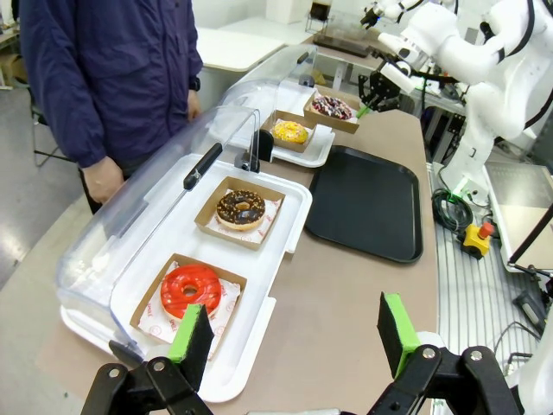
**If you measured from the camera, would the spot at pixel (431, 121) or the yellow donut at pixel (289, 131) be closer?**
The yellow donut at pixel (289, 131).

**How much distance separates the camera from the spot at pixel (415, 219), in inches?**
26.8in.

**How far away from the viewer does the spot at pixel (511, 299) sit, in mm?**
713mm.

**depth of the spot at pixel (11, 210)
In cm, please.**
154.4cm.

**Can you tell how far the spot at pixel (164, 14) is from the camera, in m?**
0.533m.

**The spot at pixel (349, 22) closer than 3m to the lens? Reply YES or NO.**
YES.

